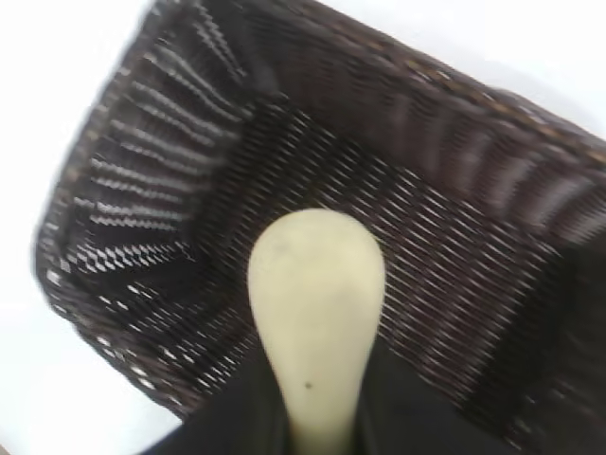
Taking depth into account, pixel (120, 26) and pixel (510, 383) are 34.0 centimeters apart.
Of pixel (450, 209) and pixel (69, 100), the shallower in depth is pixel (450, 209).
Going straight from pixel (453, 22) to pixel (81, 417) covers 33.6 centimeters.
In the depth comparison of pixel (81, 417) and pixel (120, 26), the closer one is pixel (81, 417).
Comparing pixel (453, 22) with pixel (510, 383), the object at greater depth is pixel (453, 22).
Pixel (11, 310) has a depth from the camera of 31.4 centimeters.
